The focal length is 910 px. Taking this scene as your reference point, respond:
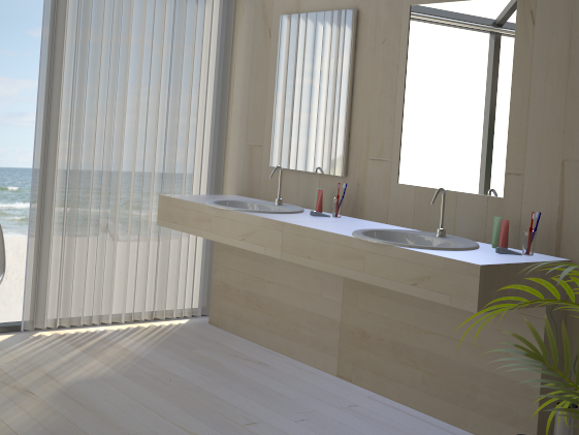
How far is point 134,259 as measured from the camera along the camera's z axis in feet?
17.3

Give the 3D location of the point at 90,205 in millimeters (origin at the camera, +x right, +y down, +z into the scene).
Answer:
(-1100, -70, 5061)

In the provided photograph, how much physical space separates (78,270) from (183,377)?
1.07 meters

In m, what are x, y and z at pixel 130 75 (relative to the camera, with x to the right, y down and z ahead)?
(-0.91, -0.80, 5.16)

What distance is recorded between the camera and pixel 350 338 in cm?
453

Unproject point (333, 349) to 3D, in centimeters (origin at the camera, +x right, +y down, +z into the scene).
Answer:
(22, 65, 463)

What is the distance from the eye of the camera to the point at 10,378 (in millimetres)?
4207

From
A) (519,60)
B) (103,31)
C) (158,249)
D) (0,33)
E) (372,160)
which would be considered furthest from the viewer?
(0,33)

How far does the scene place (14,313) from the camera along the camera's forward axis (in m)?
15.1

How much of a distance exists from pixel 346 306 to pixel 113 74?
1841 mm

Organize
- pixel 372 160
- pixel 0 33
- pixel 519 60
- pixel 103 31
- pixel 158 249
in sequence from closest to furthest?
pixel 519 60 < pixel 372 160 < pixel 103 31 < pixel 158 249 < pixel 0 33

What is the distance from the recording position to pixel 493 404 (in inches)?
150

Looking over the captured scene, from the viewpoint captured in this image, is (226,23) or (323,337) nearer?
(323,337)

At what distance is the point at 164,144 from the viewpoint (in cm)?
530

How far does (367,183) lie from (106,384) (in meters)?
1.58

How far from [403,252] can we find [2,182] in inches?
480

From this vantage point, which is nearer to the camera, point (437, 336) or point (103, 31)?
point (437, 336)

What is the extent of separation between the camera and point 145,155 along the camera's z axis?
530 cm

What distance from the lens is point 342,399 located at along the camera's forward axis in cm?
426

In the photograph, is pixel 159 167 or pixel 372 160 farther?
pixel 159 167

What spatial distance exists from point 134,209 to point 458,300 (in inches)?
94.8

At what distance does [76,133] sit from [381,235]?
189cm

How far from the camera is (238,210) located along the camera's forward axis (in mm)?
4630
